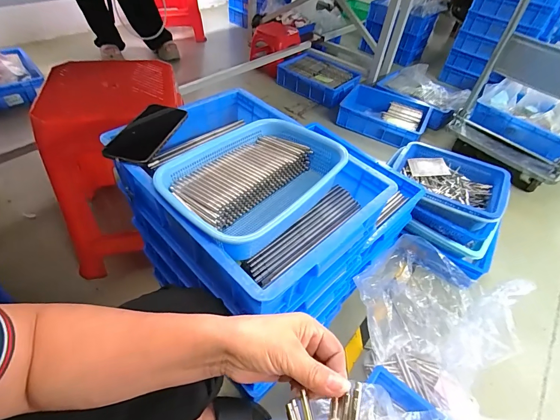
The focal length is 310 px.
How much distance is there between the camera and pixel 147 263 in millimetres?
886

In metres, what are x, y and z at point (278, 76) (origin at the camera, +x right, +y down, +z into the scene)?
(-0.007, -0.728, 1.706)

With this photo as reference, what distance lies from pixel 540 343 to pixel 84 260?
129.0 cm

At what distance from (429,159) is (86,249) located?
1.042 m

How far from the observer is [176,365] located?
0.947ft

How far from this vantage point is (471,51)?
1.866 metres

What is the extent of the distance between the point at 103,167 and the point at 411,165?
3.183 ft

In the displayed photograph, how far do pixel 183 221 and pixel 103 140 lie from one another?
0.229 m

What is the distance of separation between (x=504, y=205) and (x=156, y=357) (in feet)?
3.069

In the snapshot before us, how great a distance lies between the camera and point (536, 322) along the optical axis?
917 mm

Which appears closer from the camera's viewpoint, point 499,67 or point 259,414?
point 259,414

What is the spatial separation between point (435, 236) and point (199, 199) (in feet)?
2.434

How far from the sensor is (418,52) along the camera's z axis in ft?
7.313

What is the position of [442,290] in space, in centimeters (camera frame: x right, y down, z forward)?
(47.4, 23.4, 90.9)

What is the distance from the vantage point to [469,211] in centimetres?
83.8

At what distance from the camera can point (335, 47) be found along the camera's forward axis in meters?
2.052

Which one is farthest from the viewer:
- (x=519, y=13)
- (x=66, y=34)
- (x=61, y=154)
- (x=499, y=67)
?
(x=66, y=34)

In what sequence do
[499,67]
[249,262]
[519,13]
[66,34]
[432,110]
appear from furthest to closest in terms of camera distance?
[66,34]
[432,110]
[499,67]
[519,13]
[249,262]

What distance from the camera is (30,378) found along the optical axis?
0.930 feet

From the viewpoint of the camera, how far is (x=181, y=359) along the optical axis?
0.288 m

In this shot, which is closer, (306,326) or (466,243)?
(306,326)

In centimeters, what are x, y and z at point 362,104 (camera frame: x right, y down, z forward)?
(43.9, -56.1, 166.1)

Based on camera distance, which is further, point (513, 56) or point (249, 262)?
point (513, 56)
